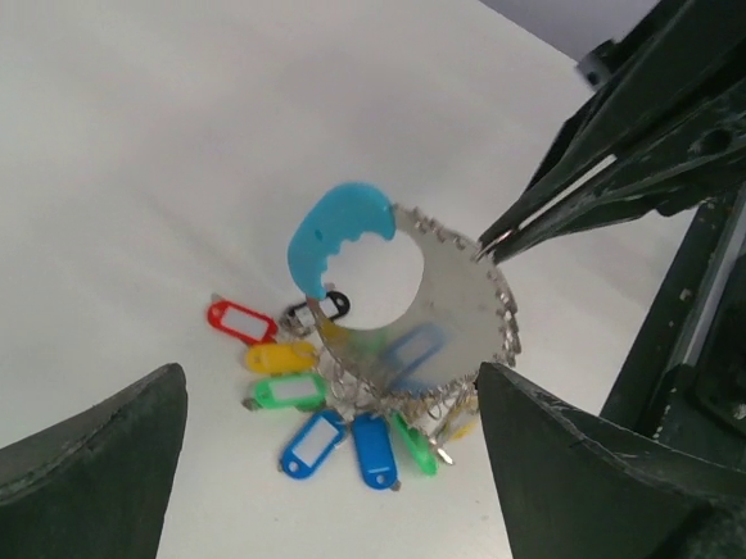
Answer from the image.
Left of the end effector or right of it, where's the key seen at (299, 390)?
left

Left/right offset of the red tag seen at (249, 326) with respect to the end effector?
Estimate: 58 mm to the left.

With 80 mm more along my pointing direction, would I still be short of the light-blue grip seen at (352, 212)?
yes

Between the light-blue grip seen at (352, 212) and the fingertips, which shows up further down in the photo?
In the photo, the fingertips appear further down.

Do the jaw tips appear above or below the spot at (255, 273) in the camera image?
The jaw tips appear below the spot at (255, 273) in the camera image.

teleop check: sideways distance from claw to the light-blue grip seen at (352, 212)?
That's 9 mm to the right.

